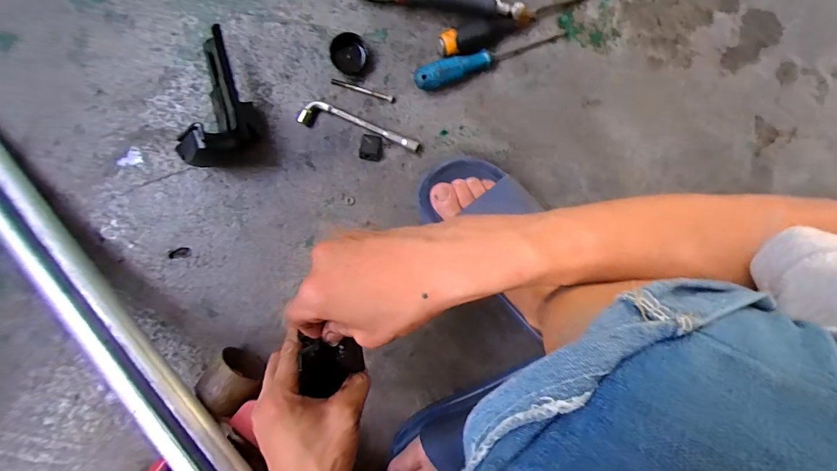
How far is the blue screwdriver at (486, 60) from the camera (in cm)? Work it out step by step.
Edge pixels: (415, 85), (563, 33)
True size parallel to the image plane ≈ 18.9 cm
Apparent size = √((563 − 415)² + (85 − 33)²) = 157 px
Focal length ≈ 410 px
Depth = focal length × true size / apparent size = 410 × 18.9 / 157 = 49.4 cm
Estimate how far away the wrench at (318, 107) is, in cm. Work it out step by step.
Edge pixels: (297, 114), (421, 144)
True size parallel to the image plane ≈ 15.4 cm
Apparent size = √((421 − 297)² + (144 − 114)²) = 128 px
Depth = focal length × true size / apparent size = 410 × 15.4 / 128 = 49.3 cm
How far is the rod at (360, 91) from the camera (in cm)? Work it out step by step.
Edge pixels: (330, 80), (396, 101)
True size parallel to the image plane ≈ 8.3 cm
Apparent size = √((396 − 330)² + (101 − 80)²) = 69 px
Depth = focal length × true size / apparent size = 410 × 8.3 / 69 = 49.3 cm
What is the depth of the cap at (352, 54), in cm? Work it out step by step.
Edge pixels: (349, 31), (349, 75)
True size parallel to the image plane ≈ 5.2 cm
Apparent size = 75 − 31 = 44 px
Depth = focal length × true size / apparent size = 410 × 5.2 / 44 = 48.5 cm
